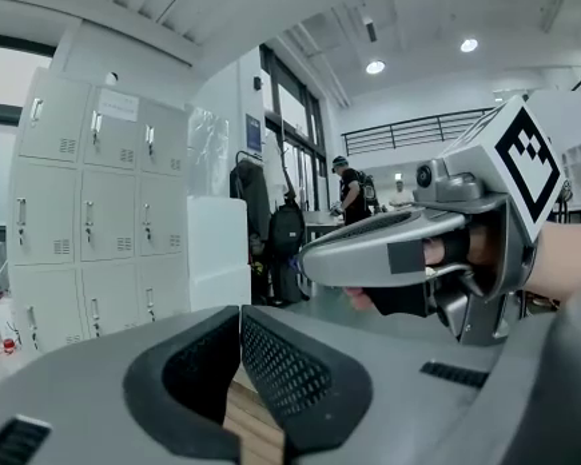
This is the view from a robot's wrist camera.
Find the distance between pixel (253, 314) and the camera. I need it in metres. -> 0.103
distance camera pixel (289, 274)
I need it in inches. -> 82.3
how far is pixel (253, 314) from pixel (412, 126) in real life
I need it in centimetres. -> 768.5
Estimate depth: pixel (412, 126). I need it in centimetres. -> 576.9
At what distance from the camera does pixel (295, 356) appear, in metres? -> 0.072
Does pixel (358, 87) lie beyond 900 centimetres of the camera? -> no
